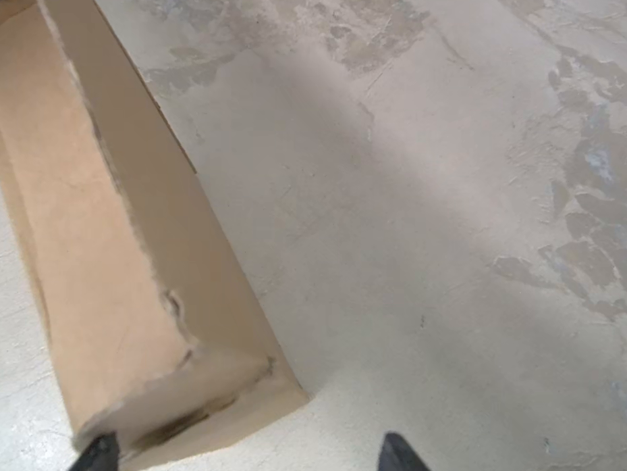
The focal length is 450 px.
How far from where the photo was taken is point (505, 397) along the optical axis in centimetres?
26.2

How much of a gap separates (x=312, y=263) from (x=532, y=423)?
0.14 meters

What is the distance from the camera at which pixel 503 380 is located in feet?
0.87

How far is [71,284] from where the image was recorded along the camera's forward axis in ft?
0.36

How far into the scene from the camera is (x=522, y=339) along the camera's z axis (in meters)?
0.27

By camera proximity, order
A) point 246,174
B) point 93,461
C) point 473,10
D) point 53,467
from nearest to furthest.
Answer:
point 93,461 < point 53,467 < point 246,174 < point 473,10

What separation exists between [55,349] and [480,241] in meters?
0.25

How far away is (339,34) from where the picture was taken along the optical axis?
346 mm

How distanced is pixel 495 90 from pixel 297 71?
0.14 m

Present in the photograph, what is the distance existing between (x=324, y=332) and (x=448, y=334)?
0.223 ft

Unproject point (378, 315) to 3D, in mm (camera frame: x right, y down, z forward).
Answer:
(35, 42, 274)

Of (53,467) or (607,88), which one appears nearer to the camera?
(53,467)

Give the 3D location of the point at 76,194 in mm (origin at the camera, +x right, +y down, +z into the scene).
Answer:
(-66, -10, 117)

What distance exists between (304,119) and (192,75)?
9.3cm

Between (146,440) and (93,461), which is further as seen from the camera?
(146,440)

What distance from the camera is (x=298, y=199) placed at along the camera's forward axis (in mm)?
298

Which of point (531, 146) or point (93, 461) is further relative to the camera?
point (531, 146)

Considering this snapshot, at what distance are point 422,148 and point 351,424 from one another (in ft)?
0.55

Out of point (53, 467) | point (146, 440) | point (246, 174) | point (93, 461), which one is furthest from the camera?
point (246, 174)

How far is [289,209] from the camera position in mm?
295

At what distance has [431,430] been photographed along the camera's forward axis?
25.4cm

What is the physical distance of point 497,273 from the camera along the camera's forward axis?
285 millimetres

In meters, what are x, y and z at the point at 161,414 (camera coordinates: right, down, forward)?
(-0.037, 0.041, 0.109)
